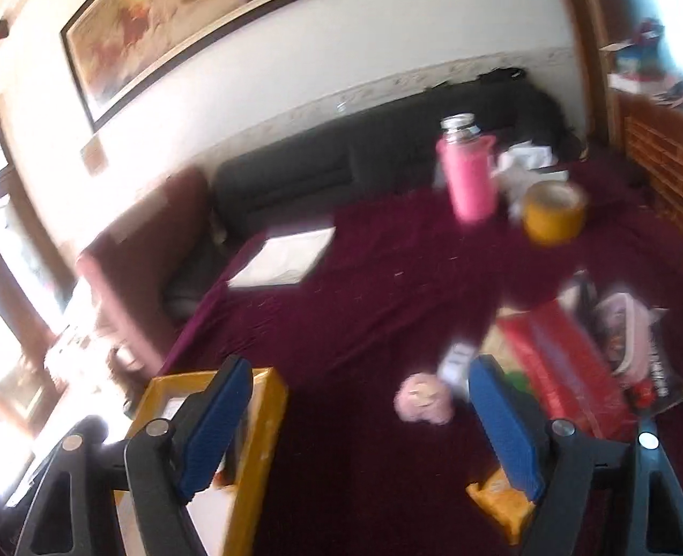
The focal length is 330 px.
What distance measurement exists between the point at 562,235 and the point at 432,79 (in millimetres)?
1340

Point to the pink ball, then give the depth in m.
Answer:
[423, 399], 0.287 m

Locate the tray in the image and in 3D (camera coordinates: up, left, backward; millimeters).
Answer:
[262,430], at (-163, 86, -321)

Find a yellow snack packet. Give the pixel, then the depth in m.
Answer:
[503, 505], 0.179 m

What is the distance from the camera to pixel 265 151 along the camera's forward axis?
1582 mm

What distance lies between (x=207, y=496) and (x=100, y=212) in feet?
8.745

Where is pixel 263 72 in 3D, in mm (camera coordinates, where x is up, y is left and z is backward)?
(1068, 422, -1452)

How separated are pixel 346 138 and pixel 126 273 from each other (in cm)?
115.3

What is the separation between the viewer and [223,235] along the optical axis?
164.3 cm

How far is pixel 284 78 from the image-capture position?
1.465 metres

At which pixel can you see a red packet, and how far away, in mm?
(558, 368), 216 mm

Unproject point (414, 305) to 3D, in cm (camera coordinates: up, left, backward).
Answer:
(-3.6, -9.7, -43.2)

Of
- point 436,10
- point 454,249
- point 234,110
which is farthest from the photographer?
point 234,110

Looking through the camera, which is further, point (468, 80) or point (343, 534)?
point (468, 80)

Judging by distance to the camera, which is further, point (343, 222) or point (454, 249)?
point (343, 222)

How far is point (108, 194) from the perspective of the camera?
78.47 inches

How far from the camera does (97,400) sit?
1.663m

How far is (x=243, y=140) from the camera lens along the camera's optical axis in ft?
5.567

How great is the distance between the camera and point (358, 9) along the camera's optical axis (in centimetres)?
120.4

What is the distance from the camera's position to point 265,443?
1.037 ft

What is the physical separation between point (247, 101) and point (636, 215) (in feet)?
5.795
